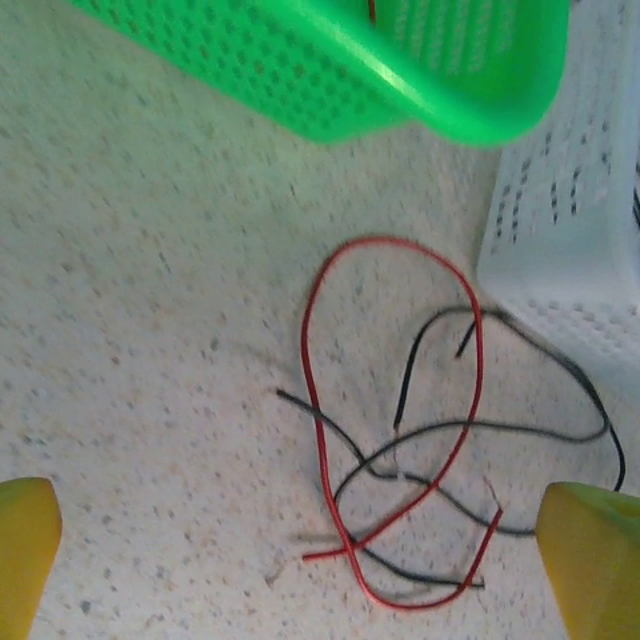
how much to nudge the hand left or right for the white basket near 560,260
right: 0.12 metres
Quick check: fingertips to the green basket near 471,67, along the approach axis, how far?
0.19 metres
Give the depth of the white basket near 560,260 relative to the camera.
0.24 metres
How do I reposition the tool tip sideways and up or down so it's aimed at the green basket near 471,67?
right: 0.08 metres, up: 0.07 metres
